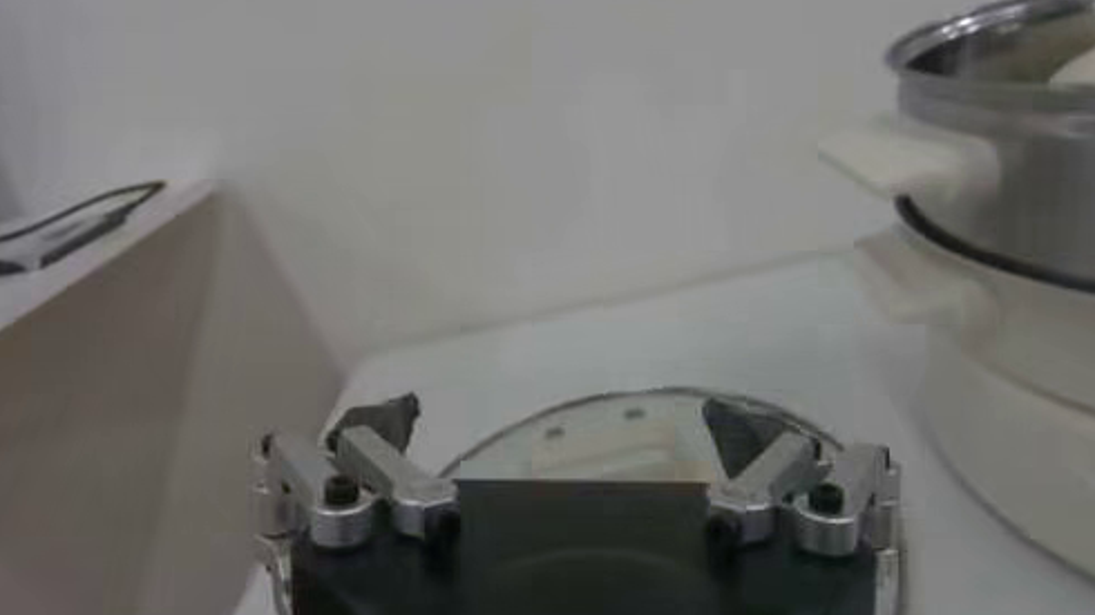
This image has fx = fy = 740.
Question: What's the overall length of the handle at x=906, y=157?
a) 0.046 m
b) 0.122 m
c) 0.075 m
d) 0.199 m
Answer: c) 0.075 m

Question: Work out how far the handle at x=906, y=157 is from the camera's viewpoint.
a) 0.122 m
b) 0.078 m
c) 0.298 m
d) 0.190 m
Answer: c) 0.298 m

